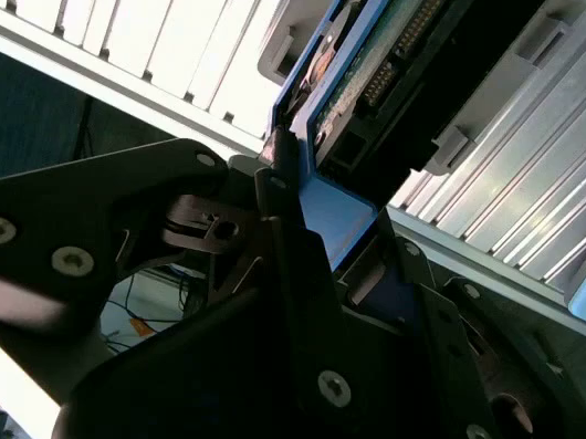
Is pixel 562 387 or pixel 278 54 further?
pixel 278 54

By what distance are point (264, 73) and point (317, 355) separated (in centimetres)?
33.8

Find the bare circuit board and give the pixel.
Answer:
[372, 68]

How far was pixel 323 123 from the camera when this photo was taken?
0.151 meters

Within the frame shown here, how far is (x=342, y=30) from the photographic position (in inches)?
7.32

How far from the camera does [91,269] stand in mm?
71

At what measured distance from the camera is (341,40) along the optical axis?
186 millimetres

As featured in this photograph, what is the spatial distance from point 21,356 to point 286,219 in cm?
6.0

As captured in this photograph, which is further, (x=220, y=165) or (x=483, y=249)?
(x=483, y=249)

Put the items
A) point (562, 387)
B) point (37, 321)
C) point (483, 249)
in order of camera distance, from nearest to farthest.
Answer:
point (37, 321), point (562, 387), point (483, 249)

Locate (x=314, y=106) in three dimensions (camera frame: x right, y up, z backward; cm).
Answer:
(0.8, 4.2, -16.2)

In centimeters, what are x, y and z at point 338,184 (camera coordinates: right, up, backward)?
(1.4, 1.1, -13.4)

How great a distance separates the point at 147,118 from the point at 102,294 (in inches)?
14.34

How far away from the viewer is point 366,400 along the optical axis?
0.070m

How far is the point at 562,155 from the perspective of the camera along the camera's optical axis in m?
0.419

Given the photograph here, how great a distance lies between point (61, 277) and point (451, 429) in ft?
0.222

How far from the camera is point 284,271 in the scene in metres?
0.086

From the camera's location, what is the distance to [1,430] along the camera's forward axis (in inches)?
71.07
